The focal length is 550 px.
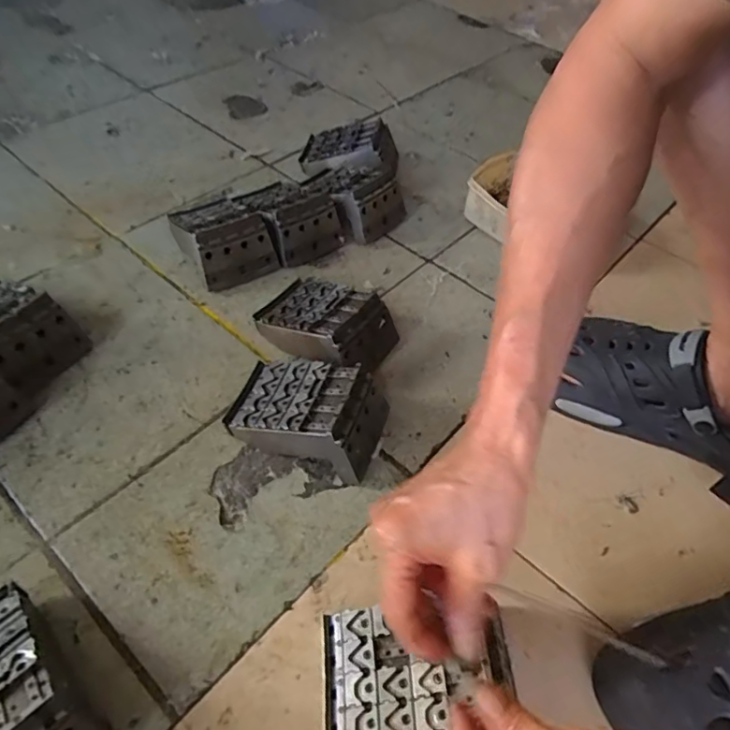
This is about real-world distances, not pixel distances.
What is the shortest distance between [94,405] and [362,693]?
1.164 feet

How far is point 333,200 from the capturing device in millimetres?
675

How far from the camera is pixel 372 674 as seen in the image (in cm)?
36.7

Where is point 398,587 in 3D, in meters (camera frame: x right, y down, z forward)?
(0.018, 0.121, 0.297)

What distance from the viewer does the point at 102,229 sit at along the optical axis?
68.5 cm

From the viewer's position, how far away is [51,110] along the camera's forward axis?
869 mm

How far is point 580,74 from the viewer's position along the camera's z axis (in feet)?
1.072

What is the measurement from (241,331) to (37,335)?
7.61 inches

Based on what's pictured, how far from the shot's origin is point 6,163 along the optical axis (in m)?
0.746

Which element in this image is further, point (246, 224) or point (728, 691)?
point (246, 224)

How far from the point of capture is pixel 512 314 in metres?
0.323

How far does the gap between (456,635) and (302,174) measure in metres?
0.667

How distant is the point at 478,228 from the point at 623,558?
0.454 m

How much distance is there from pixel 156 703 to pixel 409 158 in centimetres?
76.4

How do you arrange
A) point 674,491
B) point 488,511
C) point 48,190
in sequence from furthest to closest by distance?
point 48,190, point 674,491, point 488,511

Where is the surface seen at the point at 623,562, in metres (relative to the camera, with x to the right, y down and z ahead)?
(0.220, 0.168, 0.464)

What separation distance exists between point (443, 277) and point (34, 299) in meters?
0.443

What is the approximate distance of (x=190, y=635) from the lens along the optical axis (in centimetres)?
40.4

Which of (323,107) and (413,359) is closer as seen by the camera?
(413,359)

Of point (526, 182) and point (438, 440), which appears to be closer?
point (526, 182)

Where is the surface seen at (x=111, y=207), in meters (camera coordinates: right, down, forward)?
(-0.333, -0.208, 0.719)

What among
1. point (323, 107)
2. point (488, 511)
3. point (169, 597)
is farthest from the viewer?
point (323, 107)

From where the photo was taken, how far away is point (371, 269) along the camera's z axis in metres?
0.685
